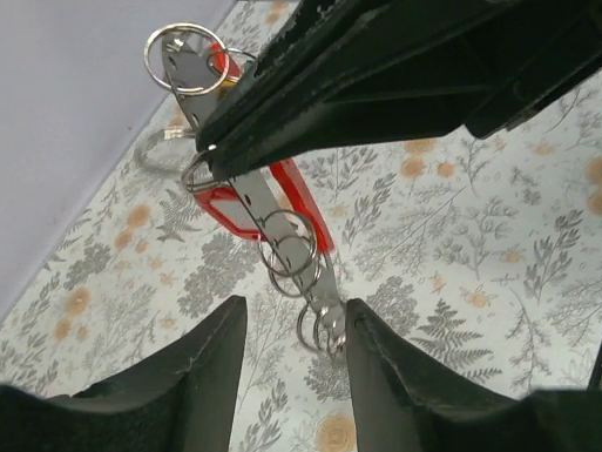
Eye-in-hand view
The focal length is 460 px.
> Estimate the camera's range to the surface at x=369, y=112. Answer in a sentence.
Judging by eye, the surface at x=369, y=112 is 136 millimeters from the camera.
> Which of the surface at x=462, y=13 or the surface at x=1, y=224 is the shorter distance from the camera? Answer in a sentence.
When the surface at x=462, y=13 and the surface at x=1, y=224 are compared by distance to the camera, the closer is the surface at x=462, y=13.
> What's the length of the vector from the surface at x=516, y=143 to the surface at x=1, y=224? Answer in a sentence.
From the surface at x=516, y=143 to the surface at x=1, y=224 it is 698 millimeters.
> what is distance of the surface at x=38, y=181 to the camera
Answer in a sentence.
The photo places the surface at x=38, y=181 at a depth of 681 millimeters.
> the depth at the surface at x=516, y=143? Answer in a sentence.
The surface at x=516, y=143 appears at a camera distance of 528 millimeters.
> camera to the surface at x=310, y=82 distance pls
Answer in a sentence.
In camera coordinates, the surface at x=310, y=82 has a depth of 104 millimeters.
